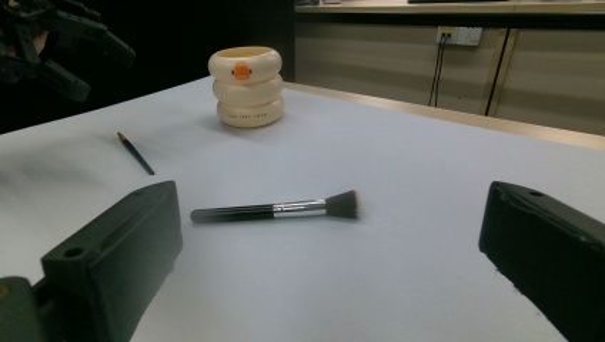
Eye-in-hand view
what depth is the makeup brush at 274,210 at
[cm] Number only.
27.0
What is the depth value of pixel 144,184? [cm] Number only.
33.2
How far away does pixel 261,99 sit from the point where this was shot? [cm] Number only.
42.7
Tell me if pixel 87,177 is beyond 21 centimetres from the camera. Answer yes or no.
Yes.
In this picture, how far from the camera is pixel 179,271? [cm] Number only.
22.9
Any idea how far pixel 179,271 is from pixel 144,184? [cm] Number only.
14.2
